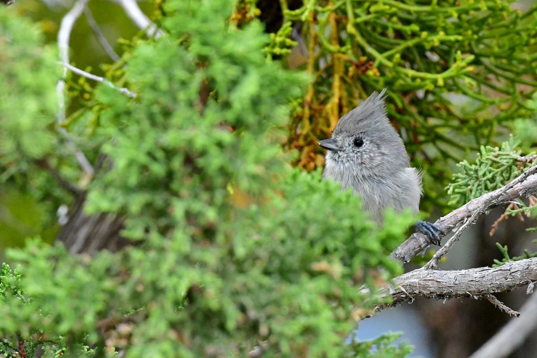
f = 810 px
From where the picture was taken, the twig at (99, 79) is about 15.7 in away.
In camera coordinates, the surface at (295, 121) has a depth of 18.0 in.
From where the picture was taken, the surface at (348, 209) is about 11.3 in away.
